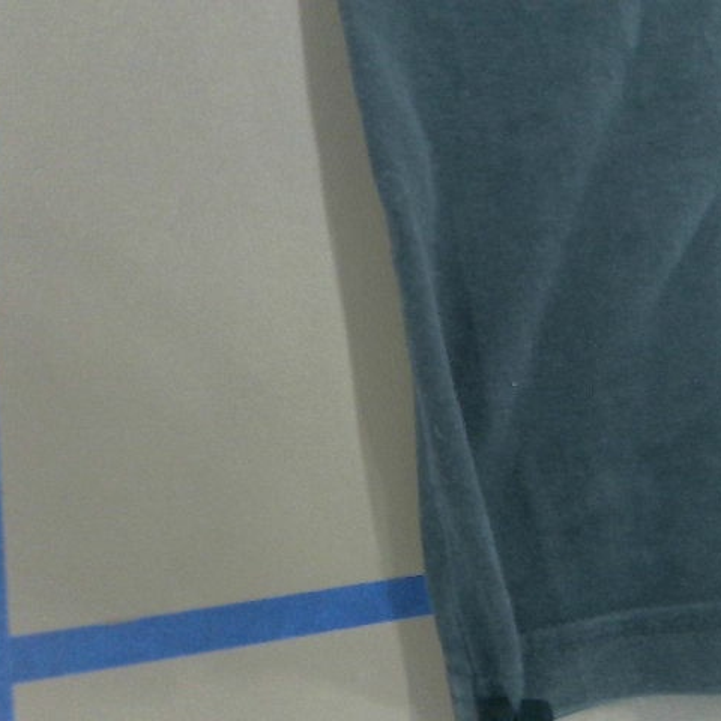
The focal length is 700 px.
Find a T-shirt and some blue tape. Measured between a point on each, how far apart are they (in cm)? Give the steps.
T-shirt: pixel (666, 209), depth: about 19.1 cm
Blue tape: pixel (81, 649), depth: about 15.1 cm
Difference in the image plane: about 17.3 cm
Depth difference = 19.1 - 15.1 = 4.0 cm
Distance = sqrt(difference in the image plane^2 + depth difference^2) = sqrt(17.3^2 + 4.0^2) = 17.8 cm
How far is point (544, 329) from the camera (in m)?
0.180
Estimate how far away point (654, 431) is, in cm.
18.6
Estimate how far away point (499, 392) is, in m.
0.176
